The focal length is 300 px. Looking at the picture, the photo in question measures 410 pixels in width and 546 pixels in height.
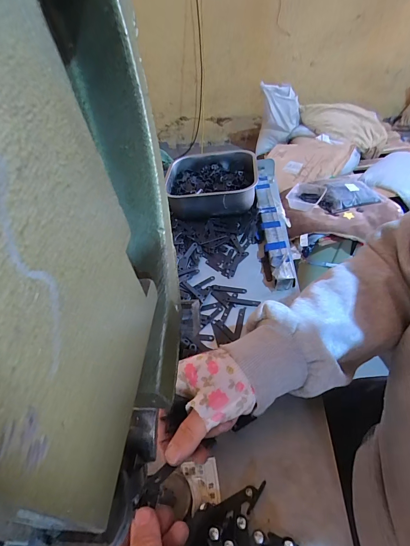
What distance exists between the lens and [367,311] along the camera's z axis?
304 mm

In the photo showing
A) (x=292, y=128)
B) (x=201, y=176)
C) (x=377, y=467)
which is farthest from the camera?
(x=292, y=128)

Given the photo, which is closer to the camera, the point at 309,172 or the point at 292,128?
the point at 309,172

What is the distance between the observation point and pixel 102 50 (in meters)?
0.134

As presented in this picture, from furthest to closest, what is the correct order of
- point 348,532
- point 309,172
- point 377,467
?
point 309,172 > point 377,467 > point 348,532

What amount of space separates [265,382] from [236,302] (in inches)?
7.16

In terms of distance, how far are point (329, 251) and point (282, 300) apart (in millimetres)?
680

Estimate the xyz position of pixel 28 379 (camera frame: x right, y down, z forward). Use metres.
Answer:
(-0.037, 0.022, 0.063)

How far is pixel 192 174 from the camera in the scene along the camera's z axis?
633 millimetres

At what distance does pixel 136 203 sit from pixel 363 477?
0.422 metres

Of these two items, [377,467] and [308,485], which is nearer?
[308,485]

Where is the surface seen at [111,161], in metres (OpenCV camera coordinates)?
(-0.048, -0.057, 0.157)

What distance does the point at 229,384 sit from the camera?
24.9 centimetres

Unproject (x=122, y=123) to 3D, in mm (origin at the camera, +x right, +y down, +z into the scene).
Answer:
(-40, -73, 149)

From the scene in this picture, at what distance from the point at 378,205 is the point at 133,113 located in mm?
1071

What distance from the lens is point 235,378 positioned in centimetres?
25.2

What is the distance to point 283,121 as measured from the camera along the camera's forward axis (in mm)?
2171

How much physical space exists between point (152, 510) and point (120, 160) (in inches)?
9.64

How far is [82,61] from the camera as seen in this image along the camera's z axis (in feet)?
0.448

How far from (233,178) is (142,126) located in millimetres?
498

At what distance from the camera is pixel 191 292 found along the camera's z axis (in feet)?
1.481

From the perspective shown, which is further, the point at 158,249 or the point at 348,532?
the point at 348,532

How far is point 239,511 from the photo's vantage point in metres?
0.270
